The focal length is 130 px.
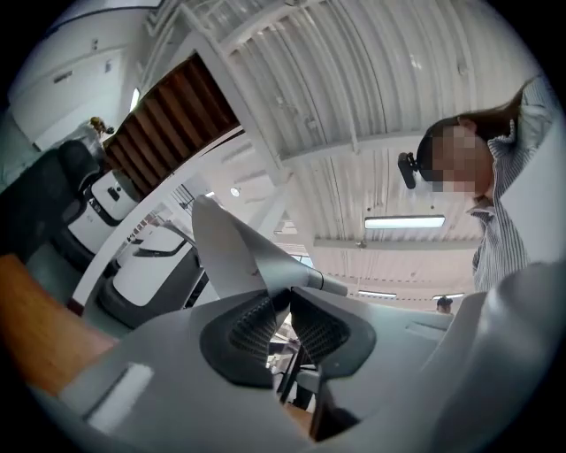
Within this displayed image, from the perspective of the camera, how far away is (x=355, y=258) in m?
3.04

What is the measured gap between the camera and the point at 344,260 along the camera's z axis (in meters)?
3.26

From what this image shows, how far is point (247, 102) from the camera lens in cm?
116.8

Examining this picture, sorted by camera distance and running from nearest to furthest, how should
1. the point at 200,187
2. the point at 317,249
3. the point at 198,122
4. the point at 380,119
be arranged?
the point at 380,119 → the point at 198,122 → the point at 317,249 → the point at 200,187

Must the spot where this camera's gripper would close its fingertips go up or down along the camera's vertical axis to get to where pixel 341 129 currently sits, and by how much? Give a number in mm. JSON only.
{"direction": "up", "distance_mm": 1175}

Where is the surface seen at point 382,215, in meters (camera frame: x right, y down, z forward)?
(1.661, -0.157, 1.915)

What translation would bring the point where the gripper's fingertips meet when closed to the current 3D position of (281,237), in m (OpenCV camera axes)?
(-0.048, 0.624, 6.972)

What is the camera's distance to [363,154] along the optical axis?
4.648ft

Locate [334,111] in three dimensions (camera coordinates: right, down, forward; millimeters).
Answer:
(588, -1273, 1180)

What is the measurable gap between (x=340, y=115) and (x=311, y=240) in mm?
2345

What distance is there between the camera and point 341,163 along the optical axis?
162.1 cm

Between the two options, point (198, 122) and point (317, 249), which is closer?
point (198, 122)

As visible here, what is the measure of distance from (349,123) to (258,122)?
39.58 inches

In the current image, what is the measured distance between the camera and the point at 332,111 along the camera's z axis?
3.884 feet

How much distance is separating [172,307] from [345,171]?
255.6 centimetres

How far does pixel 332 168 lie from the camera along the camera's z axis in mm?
1734

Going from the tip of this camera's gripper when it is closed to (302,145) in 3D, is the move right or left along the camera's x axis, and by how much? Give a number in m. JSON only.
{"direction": "right", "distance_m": 0.256}

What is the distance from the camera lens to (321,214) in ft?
8.08

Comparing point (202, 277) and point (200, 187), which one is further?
point (200, 187)

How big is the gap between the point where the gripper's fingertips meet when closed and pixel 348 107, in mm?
1568

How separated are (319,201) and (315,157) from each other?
887 mm

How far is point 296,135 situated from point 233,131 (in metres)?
0.90

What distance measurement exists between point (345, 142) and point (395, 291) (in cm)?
462.4

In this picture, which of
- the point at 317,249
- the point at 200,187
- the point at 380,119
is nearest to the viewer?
the point at 380,119

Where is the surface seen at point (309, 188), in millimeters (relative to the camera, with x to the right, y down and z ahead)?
(455, -597, 2142)

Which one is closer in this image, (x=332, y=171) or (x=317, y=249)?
(x=332, y=171)

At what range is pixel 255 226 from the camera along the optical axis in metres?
1.41
